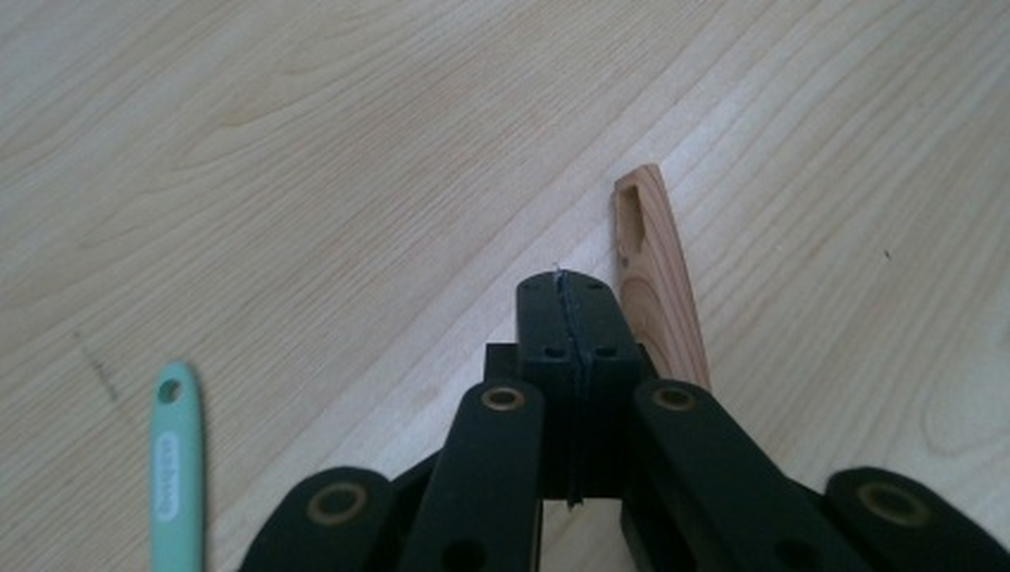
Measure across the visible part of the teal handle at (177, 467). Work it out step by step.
Physical span ≈ 1.5 cm
Edge pixels: (151, 467), (203, 467)
Apparent span = 203 − 151 = 52 px
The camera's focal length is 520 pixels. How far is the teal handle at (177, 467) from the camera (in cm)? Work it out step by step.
Distance = focal length × physical span / apparent span = 520 × 1.5 / 52 = 15.0 cm
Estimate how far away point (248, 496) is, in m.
0.152
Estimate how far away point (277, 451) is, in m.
0.155
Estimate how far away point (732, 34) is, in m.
0.179
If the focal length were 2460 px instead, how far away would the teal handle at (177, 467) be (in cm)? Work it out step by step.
Distance = focal length × physical span / apparent span = 2460 × 1.5 / 52 = 71.0 cm
